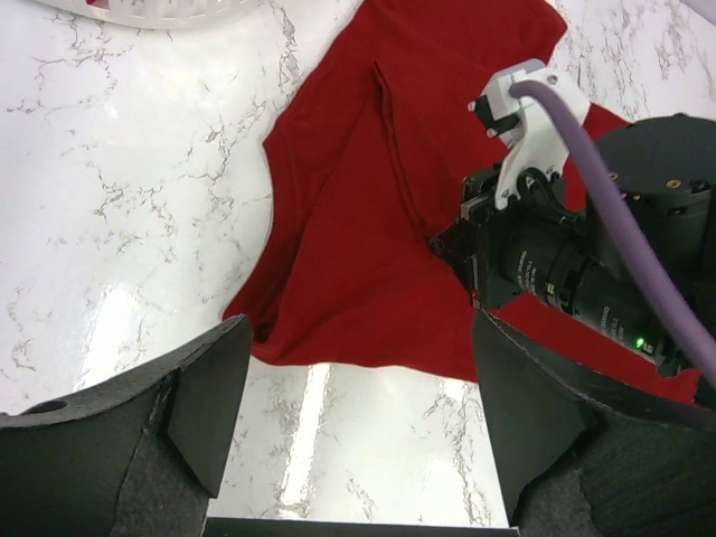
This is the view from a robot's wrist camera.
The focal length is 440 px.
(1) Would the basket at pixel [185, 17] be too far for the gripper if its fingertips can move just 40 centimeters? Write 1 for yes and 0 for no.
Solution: 0
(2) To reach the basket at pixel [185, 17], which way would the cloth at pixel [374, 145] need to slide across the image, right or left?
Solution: left
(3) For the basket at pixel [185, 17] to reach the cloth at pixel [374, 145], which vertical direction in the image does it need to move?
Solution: down
